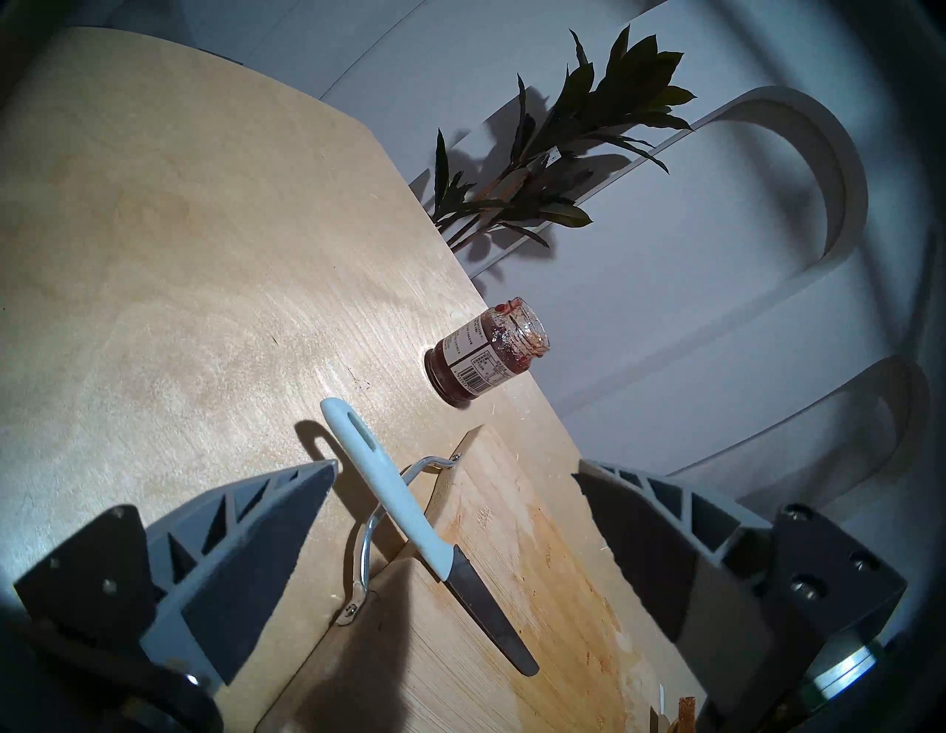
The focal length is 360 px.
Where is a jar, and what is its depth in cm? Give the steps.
Pixel: (490, 350)
Edges: (469, 321), (501, 383)
Size in pixels = sqrt((501 - 469)^2 + (383 - 321)^2) = 70 px
True size: about 5.5 cm
Depth = focal length * true size / size in pixels = 360 * 5.5 / 70 = 28.3 cm
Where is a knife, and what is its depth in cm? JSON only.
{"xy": [448, 561], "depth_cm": 17.4}
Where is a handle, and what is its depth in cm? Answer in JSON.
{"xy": [382, 477], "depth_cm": 16.1}
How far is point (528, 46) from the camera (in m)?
1.429
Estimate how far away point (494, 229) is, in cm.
154.9
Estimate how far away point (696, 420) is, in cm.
152.4
